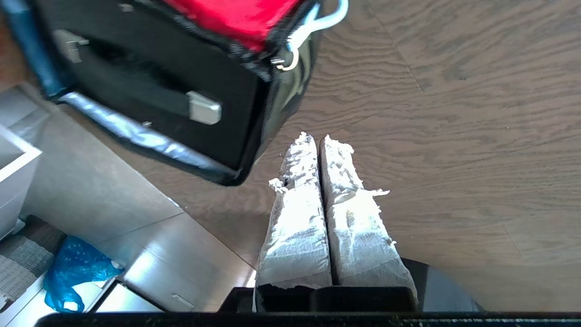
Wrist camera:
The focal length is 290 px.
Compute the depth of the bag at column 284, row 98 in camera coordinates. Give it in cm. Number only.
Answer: 28
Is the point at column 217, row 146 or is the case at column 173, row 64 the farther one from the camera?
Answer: point at column 217, row 146
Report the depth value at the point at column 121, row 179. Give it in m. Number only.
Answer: 0.88
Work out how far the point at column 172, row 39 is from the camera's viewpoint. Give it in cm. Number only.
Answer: 27
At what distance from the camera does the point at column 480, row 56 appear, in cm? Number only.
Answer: 31
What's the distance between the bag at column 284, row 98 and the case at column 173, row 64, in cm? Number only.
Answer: 12
